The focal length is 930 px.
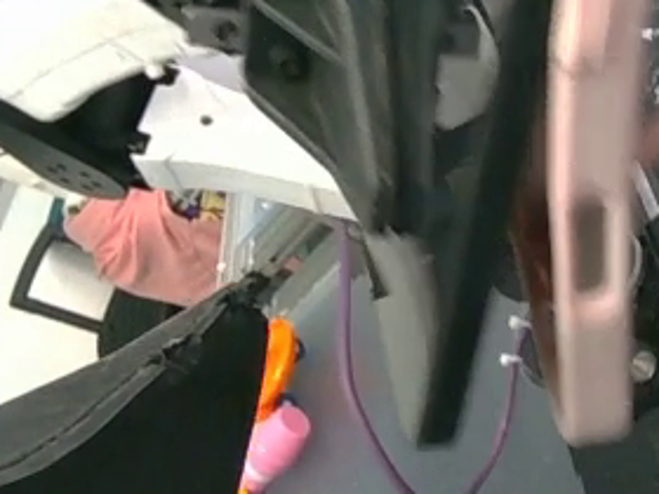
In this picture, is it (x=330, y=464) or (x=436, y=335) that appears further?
(x=330, y=464)

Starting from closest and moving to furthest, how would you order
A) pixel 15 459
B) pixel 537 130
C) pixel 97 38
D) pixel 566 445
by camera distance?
pixel 15 459 < pixel 537 130 < pixel 97 38 < pixel 566 445

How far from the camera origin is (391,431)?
78.5cm

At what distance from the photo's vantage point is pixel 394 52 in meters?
0.183

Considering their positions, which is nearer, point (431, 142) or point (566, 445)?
point (431, 142)

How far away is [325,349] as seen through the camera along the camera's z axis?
0.949m

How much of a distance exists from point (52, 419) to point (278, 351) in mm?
842

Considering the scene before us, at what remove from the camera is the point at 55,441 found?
91mm

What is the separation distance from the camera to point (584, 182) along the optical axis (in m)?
0.124

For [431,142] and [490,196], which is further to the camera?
[431,142]

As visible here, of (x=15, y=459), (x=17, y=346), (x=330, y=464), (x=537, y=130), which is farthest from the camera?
(x=17, y=346)

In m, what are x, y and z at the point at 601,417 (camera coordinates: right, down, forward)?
(0.047, 0.030, 0.157)

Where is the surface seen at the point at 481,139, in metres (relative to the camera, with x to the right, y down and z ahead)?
(0.022, -0.015, 0.131)

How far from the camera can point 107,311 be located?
1.976 m

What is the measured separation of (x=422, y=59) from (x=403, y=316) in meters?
0.051

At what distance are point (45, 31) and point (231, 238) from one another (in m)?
0.774

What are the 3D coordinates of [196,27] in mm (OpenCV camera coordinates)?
(-33, -56, 241)

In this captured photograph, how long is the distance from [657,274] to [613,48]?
1.637 ft

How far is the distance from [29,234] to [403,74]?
2680mm

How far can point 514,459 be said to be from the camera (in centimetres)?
63.4

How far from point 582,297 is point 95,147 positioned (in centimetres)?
46.2

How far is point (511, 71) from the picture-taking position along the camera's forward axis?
0.400 feet

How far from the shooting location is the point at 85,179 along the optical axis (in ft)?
1.894
